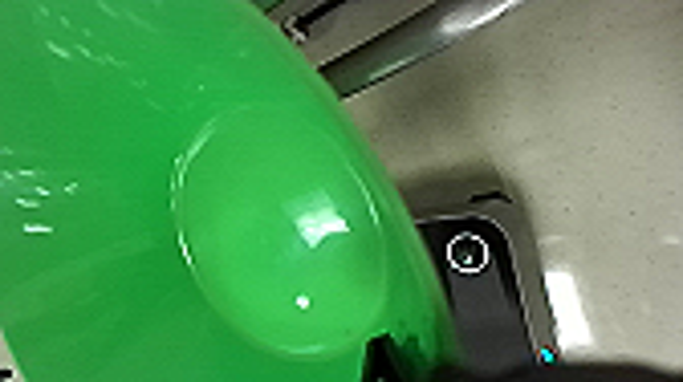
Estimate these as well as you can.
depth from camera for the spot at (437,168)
816 millimeters
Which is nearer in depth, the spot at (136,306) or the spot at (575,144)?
The spot at (136,306)
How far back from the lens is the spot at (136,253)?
195 millimeters
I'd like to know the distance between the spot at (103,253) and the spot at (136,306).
32 millimeters
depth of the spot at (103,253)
191 millimeters
